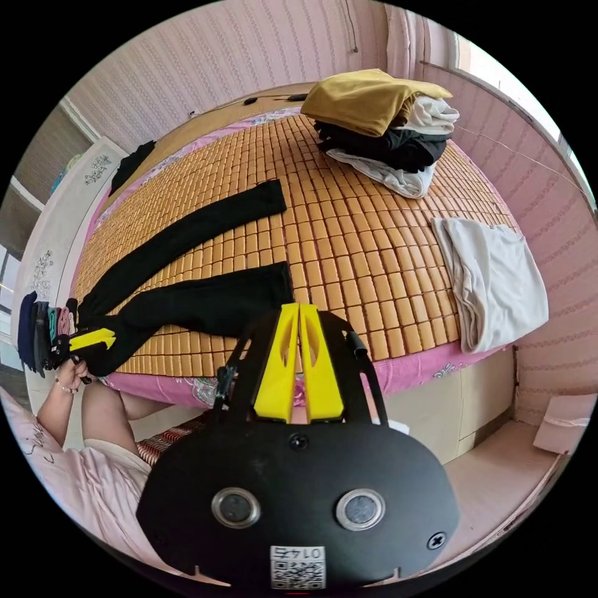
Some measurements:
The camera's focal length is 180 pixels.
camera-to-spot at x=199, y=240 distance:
12.5 inches.
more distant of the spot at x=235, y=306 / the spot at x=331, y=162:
The spot at x=331, y=162.
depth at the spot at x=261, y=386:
2.6 inches.
